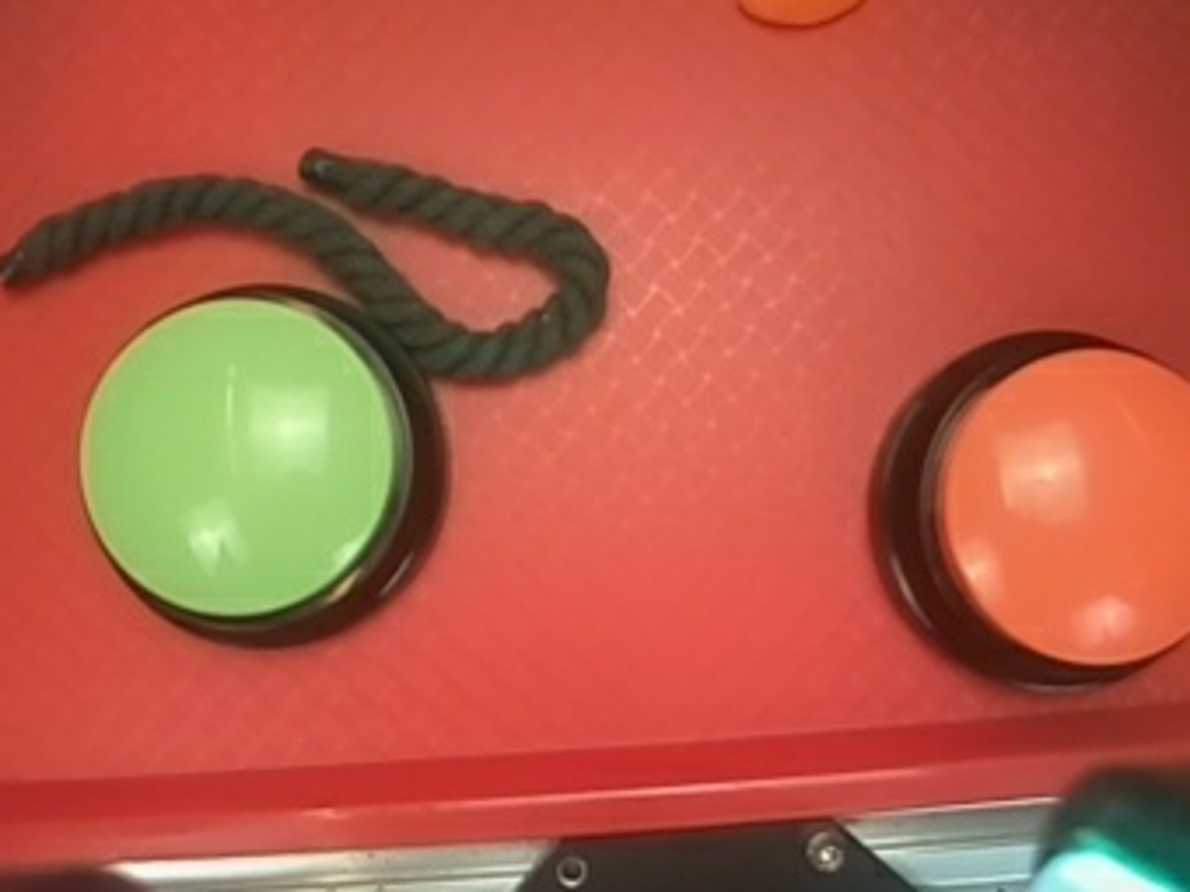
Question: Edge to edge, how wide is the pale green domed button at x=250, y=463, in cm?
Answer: 7.3 cm

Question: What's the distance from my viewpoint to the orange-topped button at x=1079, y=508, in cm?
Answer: 25.4 cm

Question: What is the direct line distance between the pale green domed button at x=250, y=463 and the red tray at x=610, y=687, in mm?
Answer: 100 mm

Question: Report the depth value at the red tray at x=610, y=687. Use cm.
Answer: 28.5 cm

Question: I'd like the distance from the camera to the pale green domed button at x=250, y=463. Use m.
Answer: 0.249 m

